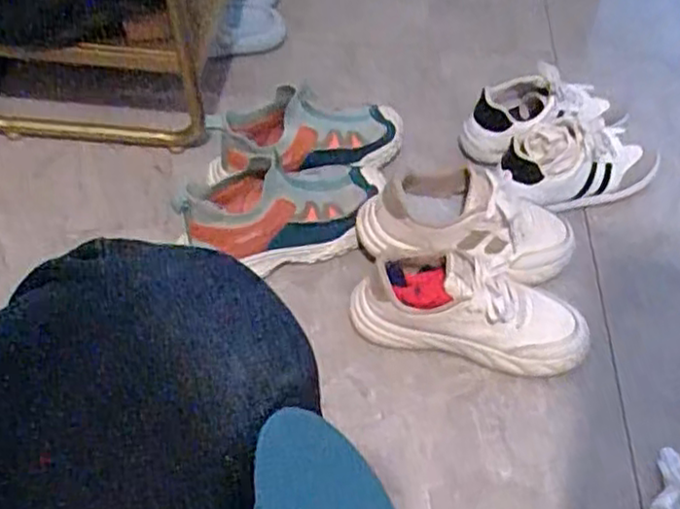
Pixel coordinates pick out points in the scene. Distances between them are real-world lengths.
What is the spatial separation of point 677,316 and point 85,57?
77.3 cm

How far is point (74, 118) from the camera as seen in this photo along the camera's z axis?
39.42 inches

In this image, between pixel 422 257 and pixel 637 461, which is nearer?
pixel 637 461

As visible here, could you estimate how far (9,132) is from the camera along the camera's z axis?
0.973 metres

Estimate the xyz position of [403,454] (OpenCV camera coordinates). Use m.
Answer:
(0.061, 0.193, 0.681)

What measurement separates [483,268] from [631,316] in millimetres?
218

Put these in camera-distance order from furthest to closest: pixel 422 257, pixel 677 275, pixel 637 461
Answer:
pixel 677 275 > pixel 422 257 > pixel 637 461

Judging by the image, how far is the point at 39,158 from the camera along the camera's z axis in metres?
0.990

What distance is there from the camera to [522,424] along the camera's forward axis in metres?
0.693

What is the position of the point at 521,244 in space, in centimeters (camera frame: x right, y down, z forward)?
(19.7, -1.1, 75.8)

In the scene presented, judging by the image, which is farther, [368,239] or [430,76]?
[430,76]

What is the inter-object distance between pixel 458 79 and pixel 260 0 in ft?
1.212

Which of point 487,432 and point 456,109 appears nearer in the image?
point 487,432

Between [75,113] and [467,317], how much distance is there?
0.642 m

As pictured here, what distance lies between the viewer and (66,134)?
972mm

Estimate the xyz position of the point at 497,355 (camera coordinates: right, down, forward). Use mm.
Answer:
(160, 102, 714)

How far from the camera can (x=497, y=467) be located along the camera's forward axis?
2.212 ft

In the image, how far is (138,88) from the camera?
3.105 ft

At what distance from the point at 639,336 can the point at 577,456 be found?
183 millimetres

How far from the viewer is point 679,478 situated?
64.9 centimetres

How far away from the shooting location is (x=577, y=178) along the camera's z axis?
0.828 metres

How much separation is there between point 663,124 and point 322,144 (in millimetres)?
487

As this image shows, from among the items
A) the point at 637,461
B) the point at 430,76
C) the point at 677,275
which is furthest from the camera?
the point at 430,76
